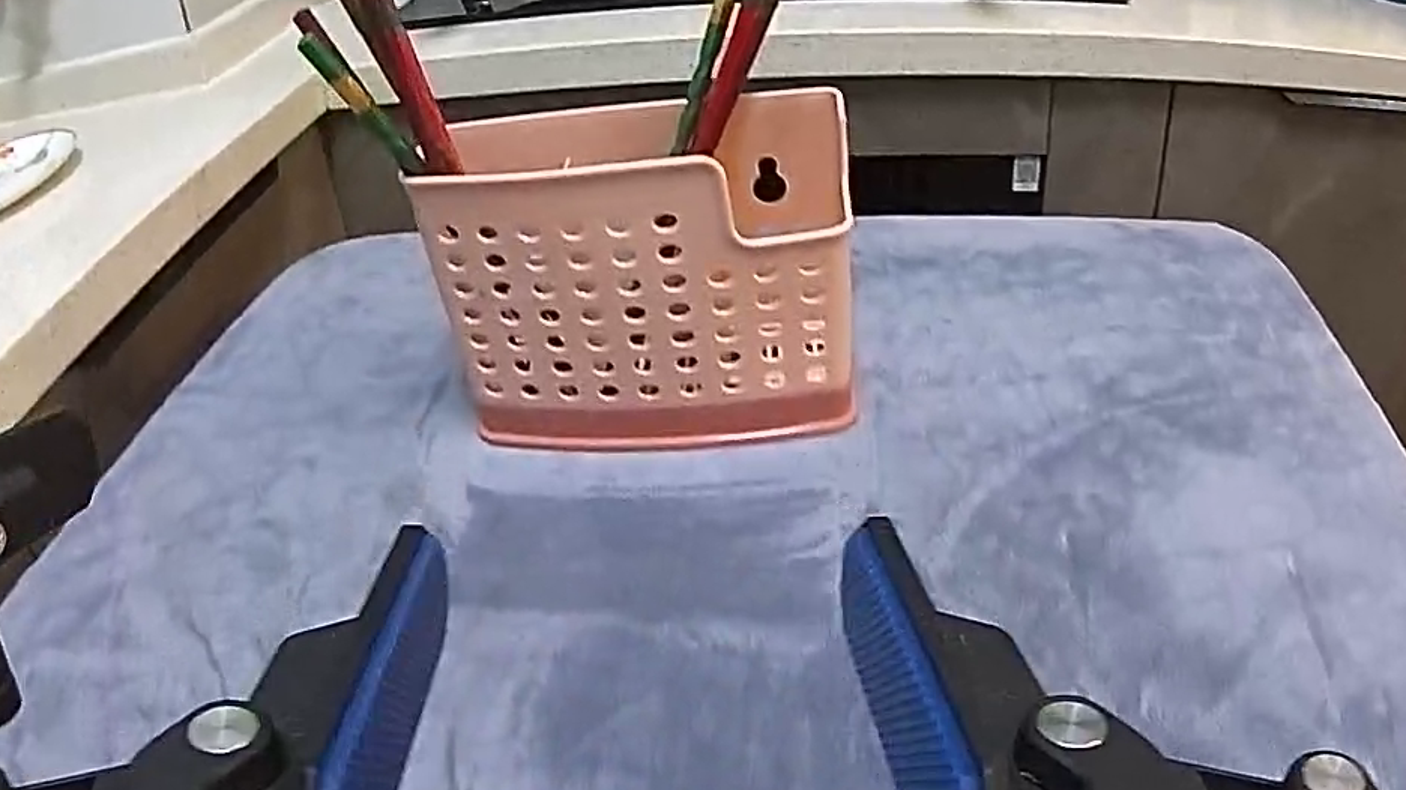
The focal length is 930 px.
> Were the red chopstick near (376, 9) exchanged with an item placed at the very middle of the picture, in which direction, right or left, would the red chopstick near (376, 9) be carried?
Right.
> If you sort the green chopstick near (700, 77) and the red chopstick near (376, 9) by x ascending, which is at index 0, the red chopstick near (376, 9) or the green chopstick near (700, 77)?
The red chopstick.
